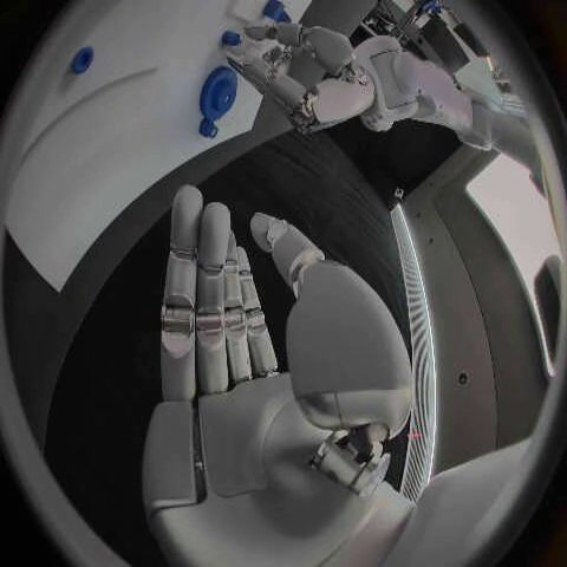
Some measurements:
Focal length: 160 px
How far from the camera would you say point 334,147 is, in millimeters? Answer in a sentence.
From the lens, point 334,147 is about 1994 millimeters away.
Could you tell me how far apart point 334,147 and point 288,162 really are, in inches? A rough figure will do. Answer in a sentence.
Taking depth into account, point 334,147 and point 288,162 are 55 inches apart.
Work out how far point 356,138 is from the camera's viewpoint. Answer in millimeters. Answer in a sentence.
Point 356,138 sits 1917 millimeters from the camera.
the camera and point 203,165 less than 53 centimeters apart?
Yes.
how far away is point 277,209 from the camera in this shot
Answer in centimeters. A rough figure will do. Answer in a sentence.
From where the picture was taken, point 277,209 is about 95 centimeters away.
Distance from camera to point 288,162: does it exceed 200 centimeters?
No.
